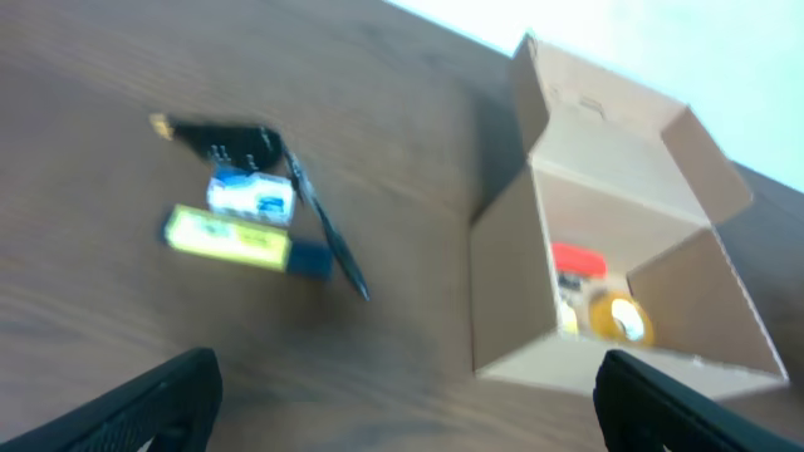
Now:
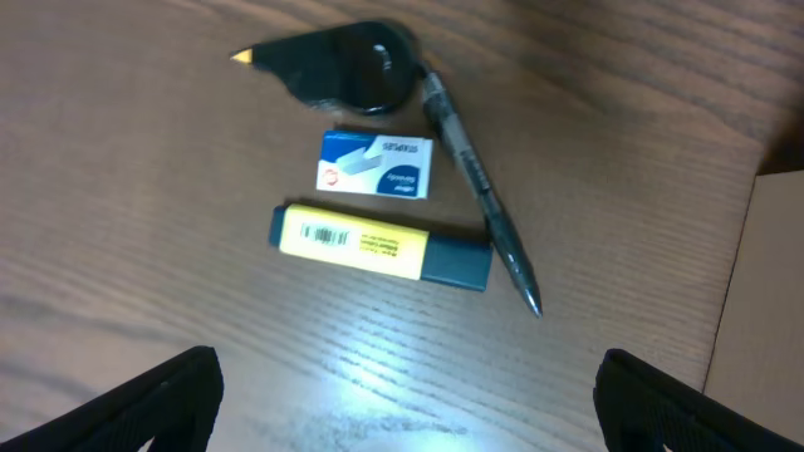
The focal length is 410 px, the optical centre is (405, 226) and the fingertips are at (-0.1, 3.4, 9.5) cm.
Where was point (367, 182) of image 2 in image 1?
[247, 198]
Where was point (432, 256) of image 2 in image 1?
[293, 254]
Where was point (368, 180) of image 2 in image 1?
[248, 197]
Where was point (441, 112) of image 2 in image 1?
[298, 173]
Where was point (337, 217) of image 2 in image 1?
[222, 218]
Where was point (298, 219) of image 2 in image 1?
[190, 216]
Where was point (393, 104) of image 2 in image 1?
[269, 161]
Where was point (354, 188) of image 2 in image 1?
[236, 203]
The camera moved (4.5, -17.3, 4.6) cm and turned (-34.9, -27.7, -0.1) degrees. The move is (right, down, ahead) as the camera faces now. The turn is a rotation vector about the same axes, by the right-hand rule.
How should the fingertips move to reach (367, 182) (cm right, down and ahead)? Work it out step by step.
Match in image 1: (247, 198)
Lens distortion: small
Without the rotation = (247, 198) rotated by (34.9, 27.7, 0.1) degrees = (446, -95)
Disparity in y = -95 − 182 = -277 px
Pixels from centre = -95 − 226 = -321 px
Depth = (focal length × move down − pixels from centre × move ahead) ÷ disparity = (410 × (-17.3) − (-321) × 4.6) ÷ (-277) = (-7093 − (-1476.6)) ÷ (-277) = -5616.4 ÷ (-277) = 20.3 cm
Right of the camera = (x − centre x) × depth ÷ focal length = (367 − 405) × 20.3 ÷ 410 = -1.9 cm
Down from the camera = (y − centre y) × depth ÷ focal length = (182 − 226) × 20.3 ÷ 410 = -2.2 cm
Offset = (right, down, depth) − fingertips = (-1.9, -2.2, 20.3) − (-0.1, 3.4, 9.5) = (-1.8, -5.6, 10.8) cm
If I closed now, would that point be between the fingertips? no
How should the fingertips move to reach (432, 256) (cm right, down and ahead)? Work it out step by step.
Match in image 1: (293, 254)
Lens distortion: small
Without the rotation = (293, 254) rotated by (34.9, 27.7, 0.1) degrees = (501, -25)
Disparity in y = -25 − 256 = -281 px
Pixels from centre = -25 − 226 = -251 px
Depth = (focal length × move down − pixels from centre × move ahead) ÷ disparity = (410 × (-17.3) − (-251) × 4.6) ÷ (-281) = (-7093 − (-1154.6)) ÷ (-281) = -5938.4 ÷ (-281) = 21.1 cm
Right of the camera = (x − centre x) × depth ÷ focal length = (432 − 405) × 21.1 ÷ 410 = 1.4 cm
Down from the camera = (y − centre y) × depth ÷ focal length = (256 − 226) × 21.1 ÷ 410 = 1.5 cm
Offset = (right, down, depth) − fingertips = (1.4, 1.5, 21.1) − (-0.1, 3.4, 9.5) = (1.5, -1.9, 11.6) cm
If I closed now, would that point be between the fingertips? no
